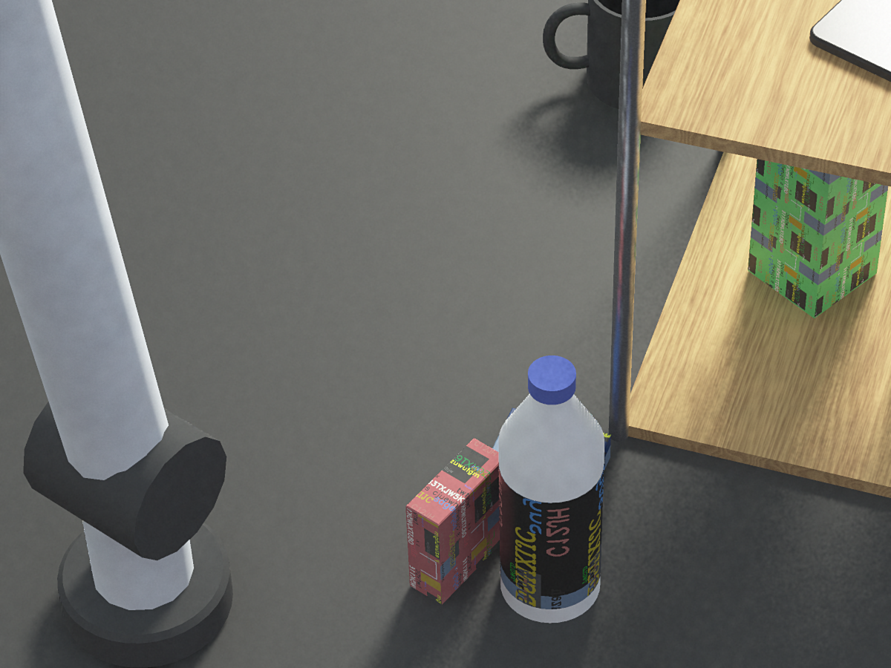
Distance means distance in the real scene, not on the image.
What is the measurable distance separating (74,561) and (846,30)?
62.0cm

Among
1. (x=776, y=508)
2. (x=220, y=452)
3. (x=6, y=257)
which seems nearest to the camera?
(x=6, y=257)

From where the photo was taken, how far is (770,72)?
174.8cm

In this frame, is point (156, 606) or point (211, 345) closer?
point (156, 606)

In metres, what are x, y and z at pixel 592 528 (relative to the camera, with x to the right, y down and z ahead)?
(0.096, 0.127, 1.776)

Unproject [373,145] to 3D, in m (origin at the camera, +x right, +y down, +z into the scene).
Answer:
(-0.057, -0.149, 2.154)

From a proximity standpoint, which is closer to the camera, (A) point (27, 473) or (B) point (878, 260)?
(A) point (27, 473)

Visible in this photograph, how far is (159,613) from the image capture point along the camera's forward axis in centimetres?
179.9

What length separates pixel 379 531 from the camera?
6.191ft

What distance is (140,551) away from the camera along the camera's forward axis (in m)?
1.712

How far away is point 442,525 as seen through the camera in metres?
1.785

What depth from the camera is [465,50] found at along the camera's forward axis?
222.9 centimetres

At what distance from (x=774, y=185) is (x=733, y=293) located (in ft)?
0.344

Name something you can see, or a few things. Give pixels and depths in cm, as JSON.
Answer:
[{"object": "bottle", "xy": [551, 498], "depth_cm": 173.4}]

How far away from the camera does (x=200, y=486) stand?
1738mm

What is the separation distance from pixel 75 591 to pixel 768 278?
22.36 inches

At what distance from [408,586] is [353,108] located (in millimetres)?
486

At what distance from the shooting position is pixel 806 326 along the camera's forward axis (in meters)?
1.995
